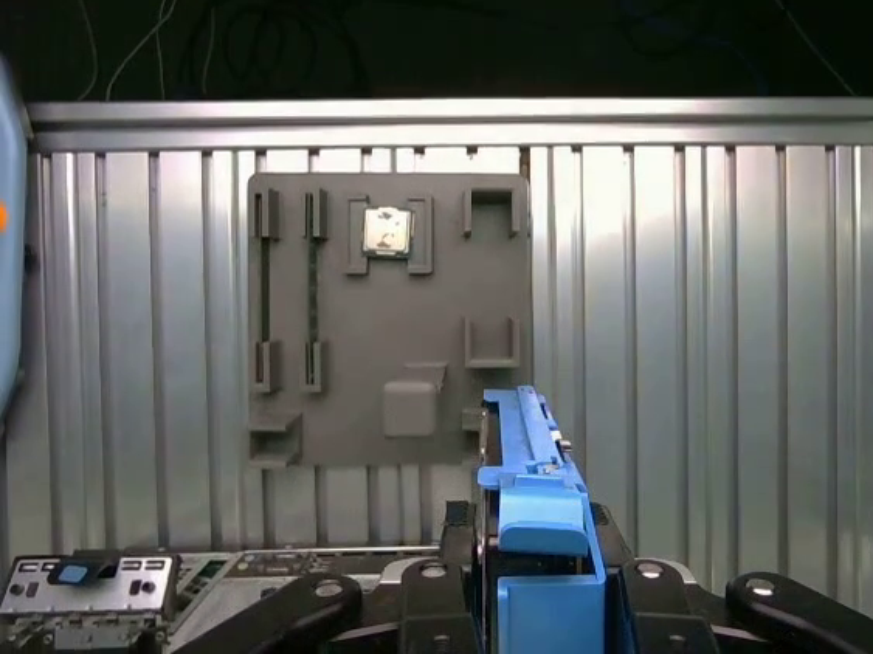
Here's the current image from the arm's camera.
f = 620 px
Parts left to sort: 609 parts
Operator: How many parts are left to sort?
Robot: There are 609 parts left to sort.
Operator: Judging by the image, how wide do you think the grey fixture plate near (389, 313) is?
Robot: 8.1 inches wide.
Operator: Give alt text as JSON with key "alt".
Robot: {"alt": "A black gripper holds a bright blue plastic part near a grey fixture plate on a ribbed metal surface."}
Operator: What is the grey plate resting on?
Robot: The grey plate is resting on a ribbed metal surface.
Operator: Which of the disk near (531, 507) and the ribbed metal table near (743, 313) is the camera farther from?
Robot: the ribbed metal table
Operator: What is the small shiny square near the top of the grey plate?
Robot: a computer processor (CPU)
